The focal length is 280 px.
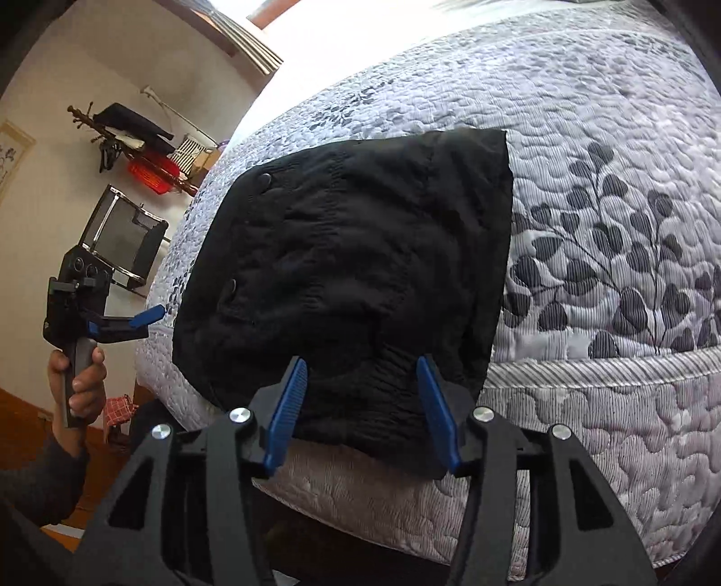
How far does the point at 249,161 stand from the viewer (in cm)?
61.3

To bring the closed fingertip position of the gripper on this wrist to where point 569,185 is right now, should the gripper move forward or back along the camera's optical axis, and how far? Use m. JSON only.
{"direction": "forward", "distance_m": 0.026}

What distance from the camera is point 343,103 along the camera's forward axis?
0.456 metres

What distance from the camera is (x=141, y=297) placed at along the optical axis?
1779mm

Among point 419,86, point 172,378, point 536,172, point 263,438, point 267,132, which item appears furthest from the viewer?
point 267,132

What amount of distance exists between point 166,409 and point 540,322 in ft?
1.992

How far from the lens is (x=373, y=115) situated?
0.352 meters

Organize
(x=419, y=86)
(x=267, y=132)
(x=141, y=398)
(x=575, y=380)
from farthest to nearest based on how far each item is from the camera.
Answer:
1. (x=141, y=398)
2. (x=267, y=132)
3. (x=419, y=86)
4. (x=575, y=380)

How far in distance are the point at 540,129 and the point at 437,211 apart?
17.4cm

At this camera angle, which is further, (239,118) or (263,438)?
(239,118)

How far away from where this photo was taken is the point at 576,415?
10.8cm

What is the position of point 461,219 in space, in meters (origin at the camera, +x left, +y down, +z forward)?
(-0.056, -0.042, 0.140)

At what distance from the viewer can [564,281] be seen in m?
0.139

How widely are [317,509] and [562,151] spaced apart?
1.197ft

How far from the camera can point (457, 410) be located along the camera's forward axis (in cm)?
7.9

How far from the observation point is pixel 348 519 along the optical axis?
15.3 centimetres

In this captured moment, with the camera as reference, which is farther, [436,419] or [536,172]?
[536,172]

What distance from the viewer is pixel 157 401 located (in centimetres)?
43.8

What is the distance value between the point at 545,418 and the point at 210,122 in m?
3.068

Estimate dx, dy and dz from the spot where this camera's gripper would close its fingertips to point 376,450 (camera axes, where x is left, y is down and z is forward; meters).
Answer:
(-0.008, 0.047, 0.001)

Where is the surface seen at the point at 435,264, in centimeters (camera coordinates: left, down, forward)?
(-3.9, -1.6, 14.0)

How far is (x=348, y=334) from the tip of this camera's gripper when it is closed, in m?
0.023

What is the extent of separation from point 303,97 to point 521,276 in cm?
81.4

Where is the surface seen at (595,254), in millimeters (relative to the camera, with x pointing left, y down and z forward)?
(-157, -27, 133)

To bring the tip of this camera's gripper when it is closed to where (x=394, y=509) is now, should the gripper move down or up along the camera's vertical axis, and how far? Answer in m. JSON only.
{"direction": "down", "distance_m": 0.105}

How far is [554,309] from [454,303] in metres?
0.067
